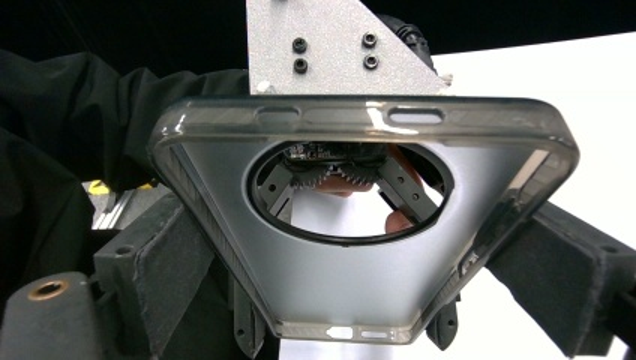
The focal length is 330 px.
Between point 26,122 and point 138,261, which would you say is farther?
point 26,122

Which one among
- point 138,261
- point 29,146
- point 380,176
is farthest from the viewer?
point 29,146

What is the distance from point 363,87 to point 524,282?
0.239ft

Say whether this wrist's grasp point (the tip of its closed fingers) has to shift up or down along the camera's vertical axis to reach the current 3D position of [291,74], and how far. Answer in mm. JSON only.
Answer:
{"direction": "up", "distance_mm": 42}

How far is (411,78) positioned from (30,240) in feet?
1.018

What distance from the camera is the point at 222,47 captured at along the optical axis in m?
1.018

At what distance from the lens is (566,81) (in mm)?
421

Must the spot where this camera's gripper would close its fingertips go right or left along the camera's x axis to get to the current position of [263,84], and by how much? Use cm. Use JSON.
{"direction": "left", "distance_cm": 2.7}

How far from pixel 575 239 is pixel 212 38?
3.612ft

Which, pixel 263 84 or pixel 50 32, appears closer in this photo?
pixel 263 84

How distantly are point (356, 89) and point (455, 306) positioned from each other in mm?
99

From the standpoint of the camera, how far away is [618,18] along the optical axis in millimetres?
1001

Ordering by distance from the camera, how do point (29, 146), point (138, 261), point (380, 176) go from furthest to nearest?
point (29, 146) > point (380, 176) > point (138, 261)

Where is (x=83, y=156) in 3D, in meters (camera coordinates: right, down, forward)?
(-0.241, -0.024, 0.333)

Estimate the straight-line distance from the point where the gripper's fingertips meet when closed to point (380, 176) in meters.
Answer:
0.048

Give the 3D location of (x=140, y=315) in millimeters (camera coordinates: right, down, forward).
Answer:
(-35, 27, 65)

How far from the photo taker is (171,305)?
0.249ft

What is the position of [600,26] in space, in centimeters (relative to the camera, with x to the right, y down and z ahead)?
(88.2, -47.7, 100.9)

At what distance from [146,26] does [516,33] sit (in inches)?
44.36

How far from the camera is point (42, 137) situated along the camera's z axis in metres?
0.303

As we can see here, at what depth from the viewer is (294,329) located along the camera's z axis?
16.0cm

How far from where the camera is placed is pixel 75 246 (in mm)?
286

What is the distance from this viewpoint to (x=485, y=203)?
6.8 centimetres

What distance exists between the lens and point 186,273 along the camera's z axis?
0.083 m

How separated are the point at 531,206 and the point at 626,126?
0.409 m

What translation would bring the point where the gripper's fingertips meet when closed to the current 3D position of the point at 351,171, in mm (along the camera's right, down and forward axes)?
(8, -10, 46)
